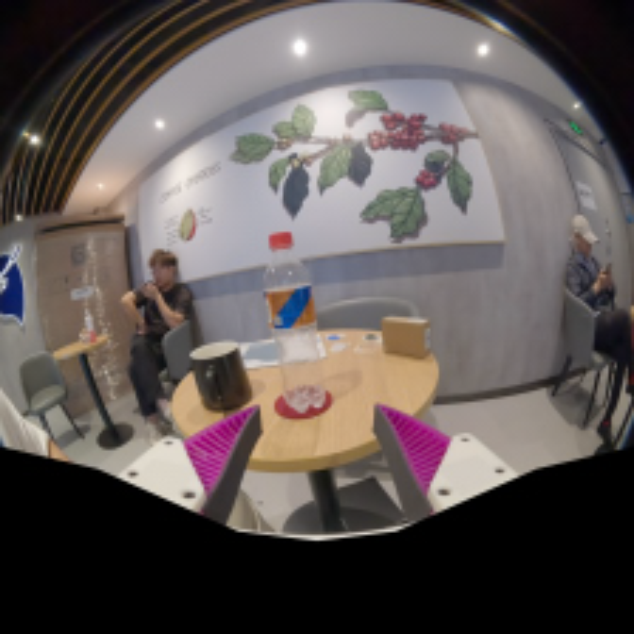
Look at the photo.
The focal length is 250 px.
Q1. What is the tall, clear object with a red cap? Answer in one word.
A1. Bottle

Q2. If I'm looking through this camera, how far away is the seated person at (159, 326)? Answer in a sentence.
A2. The seated person at (159, 326) is at a depth of 1.64 m.

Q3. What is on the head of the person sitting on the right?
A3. A light-coloured cap

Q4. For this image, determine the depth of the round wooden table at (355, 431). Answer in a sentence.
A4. Along the camera's viewing axis, the round wooden table at (355, 431) is 0.30 m out.

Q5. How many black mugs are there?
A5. There is one black mug.

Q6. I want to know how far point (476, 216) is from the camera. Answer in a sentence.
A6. The range from the camera to point (476, 216) is 1.10 m.

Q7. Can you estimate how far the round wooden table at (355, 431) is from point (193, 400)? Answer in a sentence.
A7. The round wooden table at (355, 431) lies at a distance from point (193, 400) of about 0.31 m.

